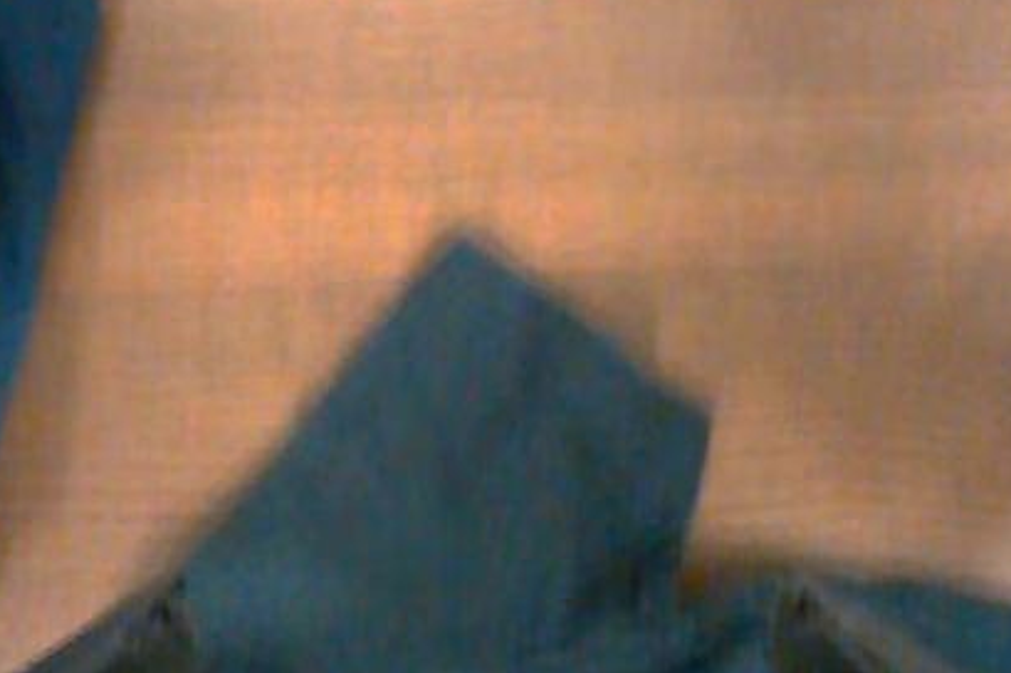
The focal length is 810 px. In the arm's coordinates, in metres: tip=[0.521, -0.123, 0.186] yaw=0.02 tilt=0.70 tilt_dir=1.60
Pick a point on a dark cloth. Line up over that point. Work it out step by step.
Dark cloth: pixel (451, 629)
Going straight down, the gripper lands at: (490, 562)
Error right in the picture ≈ -0.013 m
Error up in the picture ≈ -0.022 m
Picture right, in the arm's axes = (cos(yaw), sin(yaw)) = (cos(0.02), sin(0.02)) = (1.000, 0.020)
Picture up, in the arm's axes = (-sin(yaw), cos(yaw)) = (-0.020, 1.000)
Move = error right × picture right + error up × picture up = -0.013 × (1.000, 0.020) + (-0.022) × (-0.020, 1.000) = (-0.013, -0.022) m
New position = tip + move = (0.521, -0.123) + (-0.013, -0.022) = (0.508, -0.145) m
Distance to move = √((-0.013)² + (-0.022)²) = 0.026 m
Lined up already (within 0.02 m)? 0.026 ≥ 0.02, so no
